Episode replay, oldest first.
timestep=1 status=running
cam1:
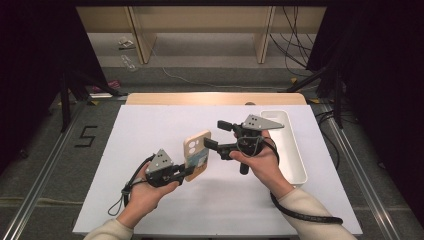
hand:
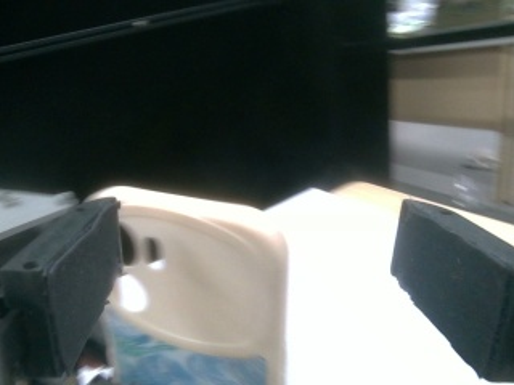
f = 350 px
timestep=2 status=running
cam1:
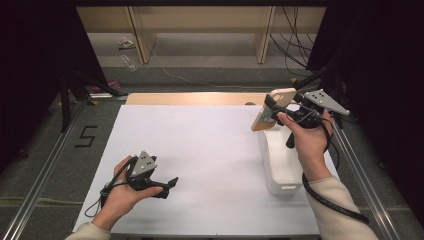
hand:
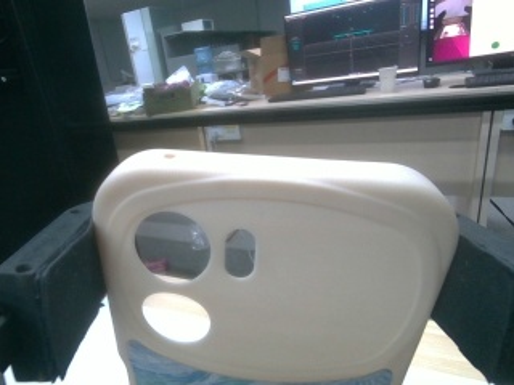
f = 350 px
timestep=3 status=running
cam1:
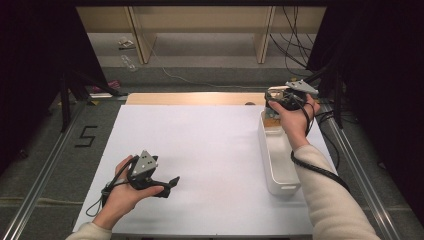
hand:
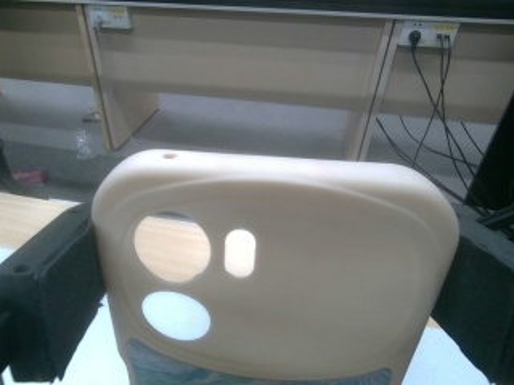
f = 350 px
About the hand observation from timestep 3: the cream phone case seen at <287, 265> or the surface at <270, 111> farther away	surface at <270, 111>
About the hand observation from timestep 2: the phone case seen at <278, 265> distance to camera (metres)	0.08
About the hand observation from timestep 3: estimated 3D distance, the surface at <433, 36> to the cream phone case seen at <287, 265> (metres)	1.39
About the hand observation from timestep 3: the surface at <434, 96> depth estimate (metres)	1.35
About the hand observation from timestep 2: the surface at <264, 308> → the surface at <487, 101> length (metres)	1.43
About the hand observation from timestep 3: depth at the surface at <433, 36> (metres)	1.22
